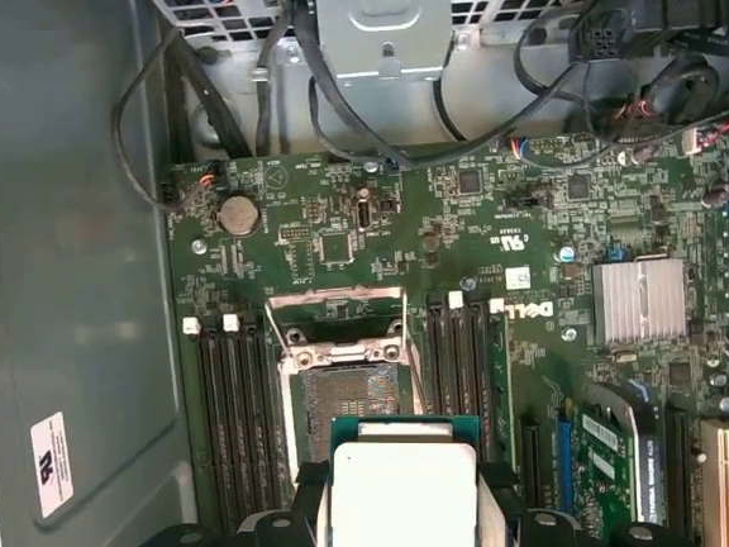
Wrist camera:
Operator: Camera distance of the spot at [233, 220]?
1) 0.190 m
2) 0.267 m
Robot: 2
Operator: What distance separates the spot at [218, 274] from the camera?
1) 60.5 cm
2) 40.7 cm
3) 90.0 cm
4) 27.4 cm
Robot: 4
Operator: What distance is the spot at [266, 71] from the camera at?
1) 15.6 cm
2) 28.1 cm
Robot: 2
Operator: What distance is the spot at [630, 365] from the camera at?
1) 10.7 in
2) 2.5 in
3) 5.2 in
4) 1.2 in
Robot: 1
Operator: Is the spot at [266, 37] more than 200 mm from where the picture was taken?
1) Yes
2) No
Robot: 1
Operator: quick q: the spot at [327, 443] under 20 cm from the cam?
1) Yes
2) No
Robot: 2
